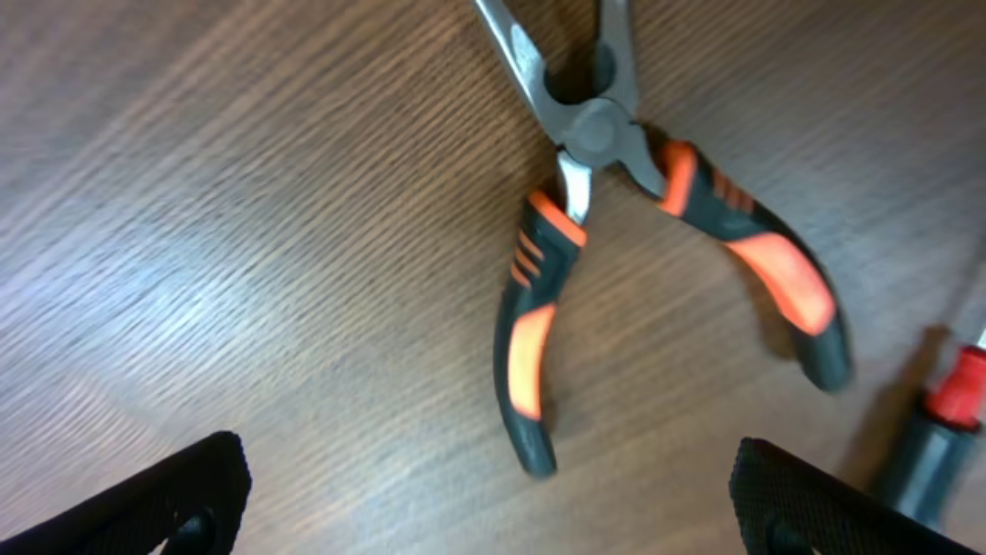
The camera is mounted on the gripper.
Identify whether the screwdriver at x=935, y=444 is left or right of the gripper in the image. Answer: right
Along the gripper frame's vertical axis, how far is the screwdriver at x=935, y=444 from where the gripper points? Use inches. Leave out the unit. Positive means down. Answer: 1.7
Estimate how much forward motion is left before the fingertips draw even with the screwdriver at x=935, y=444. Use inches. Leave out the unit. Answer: 2.0
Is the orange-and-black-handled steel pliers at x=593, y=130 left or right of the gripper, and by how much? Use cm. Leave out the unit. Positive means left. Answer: -2.5
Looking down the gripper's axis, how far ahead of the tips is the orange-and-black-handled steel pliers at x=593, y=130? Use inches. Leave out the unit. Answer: 2.0
